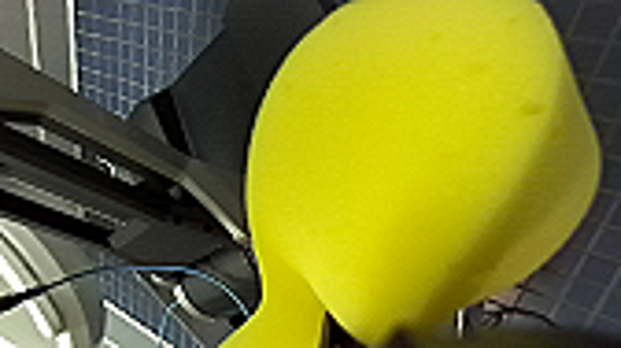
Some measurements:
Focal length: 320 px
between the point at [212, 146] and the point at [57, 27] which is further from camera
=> The point at [57, 27] is the more distant one.
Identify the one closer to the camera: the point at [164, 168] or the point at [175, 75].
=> That would be the point at [164, 168].
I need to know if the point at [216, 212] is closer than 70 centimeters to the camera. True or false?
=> true
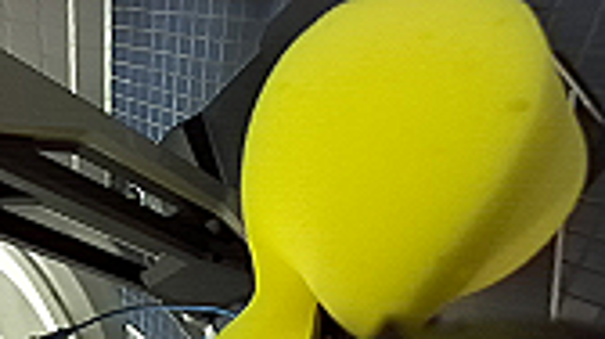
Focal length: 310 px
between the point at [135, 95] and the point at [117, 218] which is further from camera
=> The point at [135, 95] is the more distant one.
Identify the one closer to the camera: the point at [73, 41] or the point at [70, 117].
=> That would be the point at [70, 117].
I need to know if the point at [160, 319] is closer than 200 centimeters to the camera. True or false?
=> true
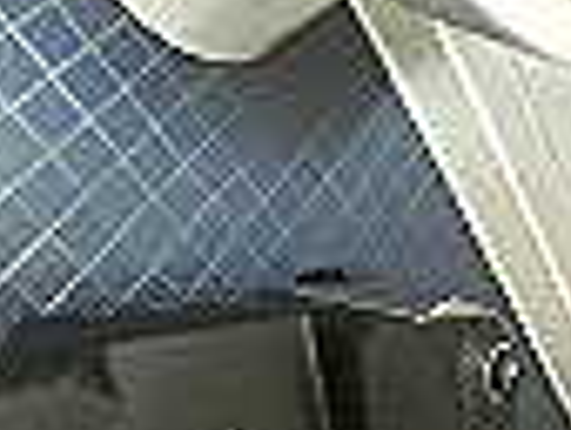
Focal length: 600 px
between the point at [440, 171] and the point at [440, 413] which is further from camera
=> The point at [440, 171] is the more distant one.
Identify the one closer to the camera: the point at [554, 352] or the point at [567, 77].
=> That would be the point at [567, 77].
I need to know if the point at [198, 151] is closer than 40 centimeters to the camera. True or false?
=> false
